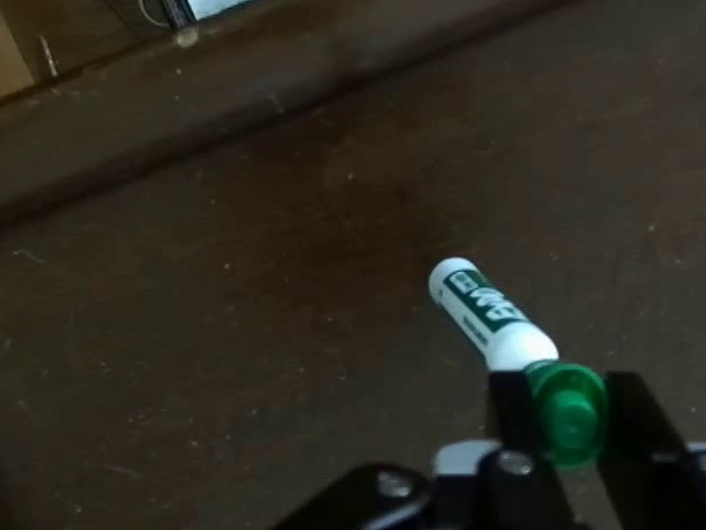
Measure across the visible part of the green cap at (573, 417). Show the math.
True size ≈ 2.0 cm
Edge pixels: (560, 362), (585, 464)
Size in the image = √((585 − 560)² + (464 − 362)²) = 105 px
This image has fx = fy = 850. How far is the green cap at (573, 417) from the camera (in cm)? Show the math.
Distance from the camera = focal length × true size ÷ size in the image = 850 × 2.0 ÷ 105 = 16.2 cm
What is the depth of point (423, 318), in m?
0.30
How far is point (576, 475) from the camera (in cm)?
31.9
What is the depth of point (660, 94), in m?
0.29
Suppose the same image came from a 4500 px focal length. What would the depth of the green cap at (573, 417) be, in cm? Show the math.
Distance from the camera = focal length × true size ÷ size in the image = 4500 × 2.0 ÷ 105 = 85.7 cm
